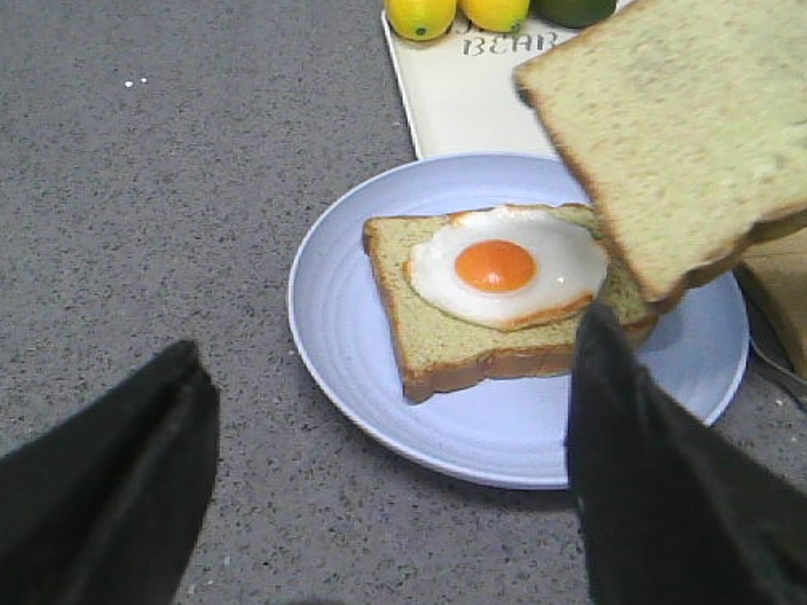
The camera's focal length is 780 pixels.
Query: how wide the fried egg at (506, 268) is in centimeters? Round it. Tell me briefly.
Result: About 10 cm, judging by the image.
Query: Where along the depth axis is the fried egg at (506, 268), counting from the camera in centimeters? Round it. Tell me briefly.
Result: The fried egg at (506, 268) sits about 40 cm away.
